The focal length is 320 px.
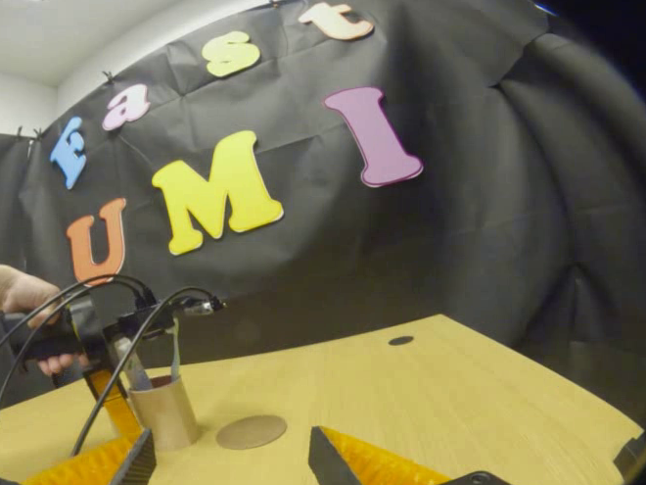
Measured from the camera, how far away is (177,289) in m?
0.768

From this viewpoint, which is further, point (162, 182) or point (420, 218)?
point (162, 182)

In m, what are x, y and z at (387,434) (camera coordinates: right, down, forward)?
(0.079, 0.206, 0.254)

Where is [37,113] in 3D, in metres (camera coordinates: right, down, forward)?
(-1.916, -1.268, 1.402)

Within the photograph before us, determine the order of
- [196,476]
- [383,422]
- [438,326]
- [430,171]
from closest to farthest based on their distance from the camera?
[196,476] → [383,422] → [438,326] → [430,171]

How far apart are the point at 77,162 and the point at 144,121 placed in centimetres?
40.3

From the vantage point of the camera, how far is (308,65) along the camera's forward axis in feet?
2.660

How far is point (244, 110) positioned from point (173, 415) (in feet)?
2.872

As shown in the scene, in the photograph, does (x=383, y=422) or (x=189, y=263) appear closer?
(x=383, y=422)

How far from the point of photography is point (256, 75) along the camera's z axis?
0.848 metres

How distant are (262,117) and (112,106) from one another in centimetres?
73.3

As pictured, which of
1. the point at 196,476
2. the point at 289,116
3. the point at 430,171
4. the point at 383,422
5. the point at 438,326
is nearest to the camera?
the point at 196,476

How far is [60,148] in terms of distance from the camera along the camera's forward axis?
103.4cm

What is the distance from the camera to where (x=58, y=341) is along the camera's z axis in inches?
8.90

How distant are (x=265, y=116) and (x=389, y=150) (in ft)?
1.174

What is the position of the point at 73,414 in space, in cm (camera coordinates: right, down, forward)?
(-47.9, 38.4, 38.2)

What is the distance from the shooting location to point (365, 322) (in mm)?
707

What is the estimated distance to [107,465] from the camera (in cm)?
6.9

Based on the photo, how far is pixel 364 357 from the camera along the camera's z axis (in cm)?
52.6

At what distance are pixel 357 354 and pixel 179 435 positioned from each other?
14.53 inches

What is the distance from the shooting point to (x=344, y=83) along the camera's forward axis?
2.531 ft

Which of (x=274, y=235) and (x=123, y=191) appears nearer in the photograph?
(x=274, y=235)

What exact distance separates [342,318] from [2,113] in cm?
253.3
